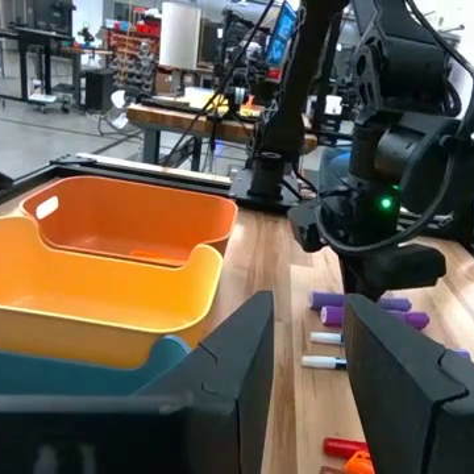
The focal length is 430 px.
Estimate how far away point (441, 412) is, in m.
0.057
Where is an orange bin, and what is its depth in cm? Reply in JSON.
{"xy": [112, 217], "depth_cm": 55.9}
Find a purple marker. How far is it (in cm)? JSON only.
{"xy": [332, 315], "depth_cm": 46.3}
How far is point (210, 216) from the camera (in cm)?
54.5
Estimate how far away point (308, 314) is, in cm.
48.3
